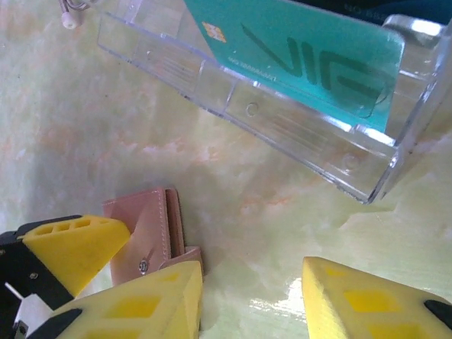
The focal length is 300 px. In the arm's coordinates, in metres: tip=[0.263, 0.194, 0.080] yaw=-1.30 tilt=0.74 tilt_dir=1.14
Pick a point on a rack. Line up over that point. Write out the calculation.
Rack: pixel (251, 110)
Spot straight below the gripper: (328, 229)
Gap right in the image ≈ -0.043 m
Gap up in the image ≈ 0.064 m
Image right, in the arm's axes = (cos(yaw), sin(yaw)) = (cos(-1.30), sin(-1.30)) = (0.267, -0.964)
Image up, in the arm's axes = (-sin(yaw), cos(yaw)) = (0.964, 0.267)
Move = gap right * image right + gap up * image up = -0.043 * (0.267, -0.964) + 0.064 * (0.964, 0.267) = (0.050, 0.059) m
New position = tip + move = (0.263, 0.194) + (0.050, 0.059) = (0.313, 0.253) m
Distance to move = sqrt(0.050^2 + 0.059^2) = 0.077 m
Lined up already (within 0.02 m)? 0.077 >= 0.02, so no
